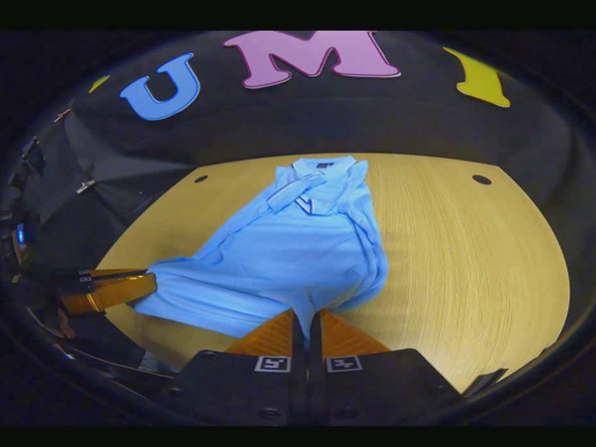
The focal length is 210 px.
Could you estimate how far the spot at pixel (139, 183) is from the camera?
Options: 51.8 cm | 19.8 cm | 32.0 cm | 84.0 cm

84.0 cm

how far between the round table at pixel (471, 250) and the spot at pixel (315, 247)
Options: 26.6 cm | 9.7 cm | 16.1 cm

26.6 cm

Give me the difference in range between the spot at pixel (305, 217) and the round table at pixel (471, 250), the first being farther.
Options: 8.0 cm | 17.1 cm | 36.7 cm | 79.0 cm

17.1 cm

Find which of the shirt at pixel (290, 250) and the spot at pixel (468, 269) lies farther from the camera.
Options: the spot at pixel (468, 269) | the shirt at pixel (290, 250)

the shirt at pixel (290, 250)

